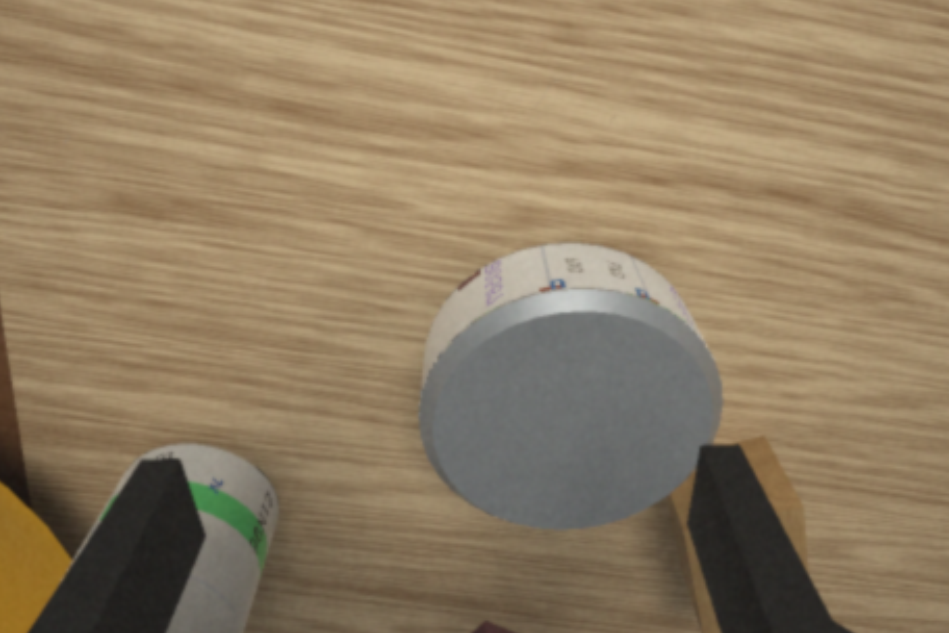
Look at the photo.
<question>to point at the spot at pixel (171, 94) how must the gripper move in left right and up down
[A] right: 7 cm; up: 5 cm [B] left: 7 cm; down: 5 cm [C] right: 7 cm; down: 5 cm [D] left: 7 cm; up: 5 cm</question>
<answer>D</answer>
<question>Approach-axis distance from fingertips to the can at (567, 388), please.
[A] 11 cm [B] 5 cm</question>
<answer>B</answer>
<question>How much do I need to move up or down, in my own frame, to center the gripper on the spot at pixel (157, 30)?
[A] down: 6 cm [B] up: 6 cm</question>
<answer>B</answer>
<question>Is the can at (567, 388) left or right of the gripper, and by how much?
[A] left: 3 cm [B] right: 3 cm</question>
<answer>B</answer>
<question>Determine the left-right offset of the spot at pixel (157, 30) from the fingertips.
[A] left: 7 cm [B] right: 7 cm</question>
<answer>A</answer>
